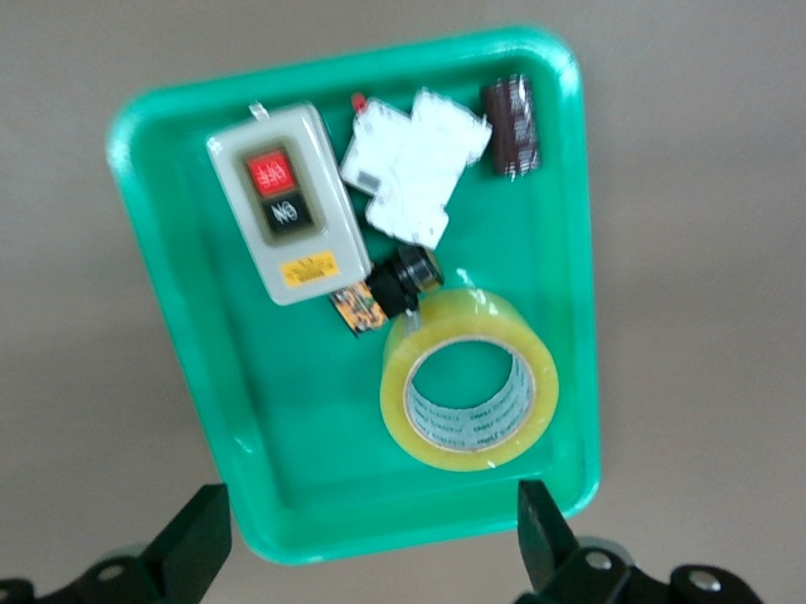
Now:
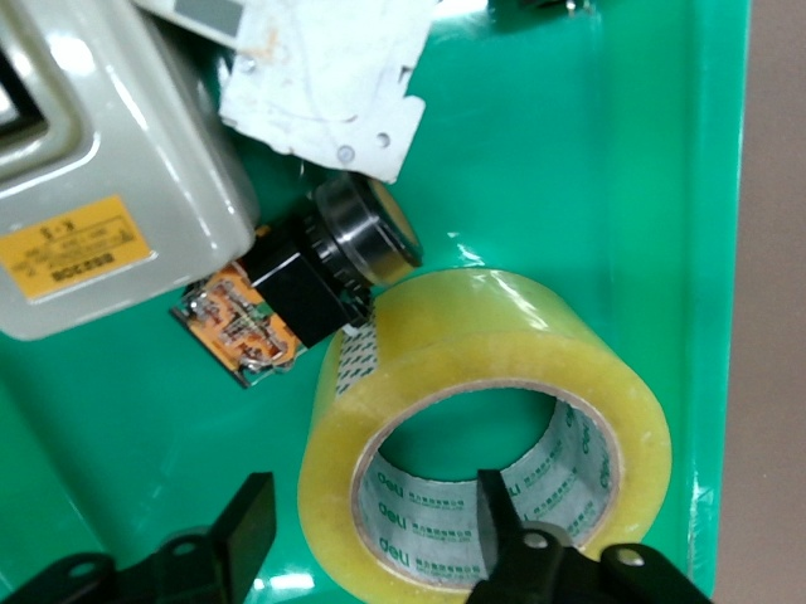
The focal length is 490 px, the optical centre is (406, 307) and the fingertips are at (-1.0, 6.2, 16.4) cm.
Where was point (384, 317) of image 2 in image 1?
[425, 307]
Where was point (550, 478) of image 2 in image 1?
[506, 403]
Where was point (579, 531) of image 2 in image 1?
[516, 423]
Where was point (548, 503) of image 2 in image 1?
[503, 415]
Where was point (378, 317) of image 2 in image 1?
[422, 308]
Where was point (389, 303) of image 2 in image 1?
[427, 302]
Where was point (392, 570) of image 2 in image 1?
[420, 434]
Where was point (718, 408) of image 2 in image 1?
[589, 364]
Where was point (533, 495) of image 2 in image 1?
[496, 413]
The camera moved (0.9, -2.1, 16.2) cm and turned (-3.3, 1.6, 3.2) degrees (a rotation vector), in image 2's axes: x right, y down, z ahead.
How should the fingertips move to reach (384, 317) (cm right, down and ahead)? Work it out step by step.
In image 1: (425, 307)
Lens distortion: small
With the camera's turn undone = (425, 307) rotated by (3.3, -1.6, -3.2) degrees = (411, 278)
Disparity in y = 278 - 317 = -39 px
Pixels from centre = 278 - 307 = -29 px
Depth = (focal length * move down - pixels from centre * move ahead) / disparity = (490 * (-2.1) - (-29) * 16.2) / (-39) = (-1029 - (-469.8)) / (-39) = -559.2 / (-39) = 14.3 cm
Right of the camera = (x - centre x) * depth / focal length = (384 - 406) * 14.3 / 490 = -0.6 cm
Down from the camera = (y - centre y) * depth / focal length = (317 - 307) * 14.3 / 490 = 0.3 cm
From the fingertips = (right, down, depth) - fingertips = (-0.6, 0.3, 14.3) - (-1.0, 6.2, 16.4) = (0.4, -5.9, -2.1) cm
If I closed now, would that point be between the fingertips? no
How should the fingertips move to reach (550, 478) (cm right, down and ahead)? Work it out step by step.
In image 1: (506, 403)
Lens distortion: small
With the camera's turn undone = (506, 403) rotated by (3.3, -1.6, -3.2) degrees = (495, 368)
Disparity in y = 368 - 478 = -110 px
Pixels from centre = 368 - 307 = 61 px
Depth = (focal length * move down - pixels from centre * move ahead) / disparity = (490 * (-2.1) - 61 * 16.2) / (-110) = (-1029 - 988.2) / (-110) = -2017.2 / (-110) = 18.3 cm
Right of the camera = (x - centre x) * depth / focal length = (550 - 406) * 18.3 / 490 = 5.4 cm
Down from the camera = (y - centre y) * depth / focal length = (478 - 307) * 18.3 / 490 = 6.4 cm
From the fingertips = (right, down, depth) - fingertips = (5.4, 6.4, 18.3) - (-1.0, 6.2, 16.4) = (6.4, 0.2, 1.9) cm
If I closed now, would that point be between the fingertips? no
